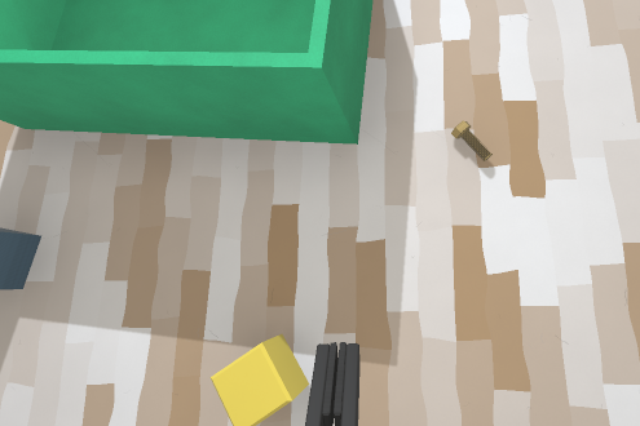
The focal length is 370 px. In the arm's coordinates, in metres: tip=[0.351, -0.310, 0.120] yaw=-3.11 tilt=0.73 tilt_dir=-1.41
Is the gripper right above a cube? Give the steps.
Cube: at (259, 384)
Where the gripper would land if lowered straight down: (363, 328)
Gap right in the picture ~ -0.042 m
Gap up in the picture ~ -0.020 m
Picture right, in the arm's axes = (cos(yaw), sin(yaw)) = (cos(-3.11), sin(-3.11)) = (-1.000, -0.032)
Picture up, in the arm's axes = (-sin(yaw), cos(yaw)) = (0.032, -1.000)
Move = gap right * picture right + gap up * picture up = -0.042 * (-1.000, -0.032) + (-0.020) * (0.032, -1.000) = (0.041, 0.021) m
Target = tip + move = (0.351, -0.310) + (0.041, 0.021) = (0.392, -0.289) m
Length of the move = sqrt(0.041**2 + 0.021**2) = 0.046 m
Lined up (within 0.02 m)? 0.046 >= 0.02, so no
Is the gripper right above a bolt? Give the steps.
Bolt: at (471, 140)
Where the gripper would land if lowered straight down: (363, 328)
Gap right in the picture ~ 0.058 m
Gap up in the picture ~ 0.094 m
Picture right, in the arm's axes = (cos(yaw), sin(yaw)) = (cos(-3.11), sin(-3.11)) = (-1.000, -0.032)
Picture up, in the arm's axes = (-sin(yaw), cos(yaw)) = (0.032, -1.000)
Move = gap right * picture right + gap up * picture up = 0.058 * (-1.000, -0.032) + 0.094 * (0.032, -1.000) = (-0.055, -0.096) m
Target = tip + move = (0.351, -0.310) + (-0.055, -0.096) = (0.296, -0.406) m
Length of the move = sqrt((-0.055)**2 + (-0.096)**2) = 0.111 m
Lined up (within 0.02 m)? 0.111 >= 0.02, so no
